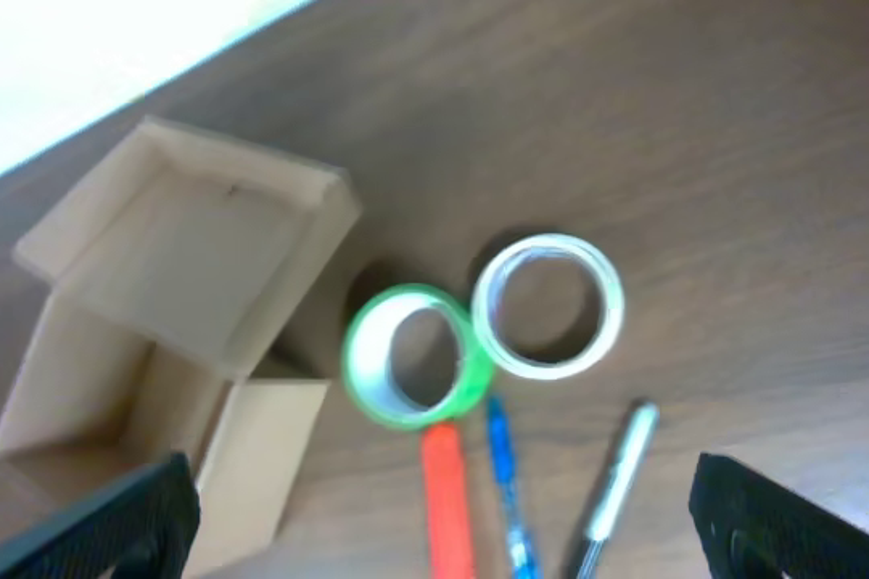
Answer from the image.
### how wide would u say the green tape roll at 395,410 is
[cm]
About 9.1 cm across.

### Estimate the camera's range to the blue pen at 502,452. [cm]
34.2 cm or so.

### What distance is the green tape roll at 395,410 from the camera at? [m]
It's about 0.346 m away.

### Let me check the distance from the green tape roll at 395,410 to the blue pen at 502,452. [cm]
7.6 cm or so.

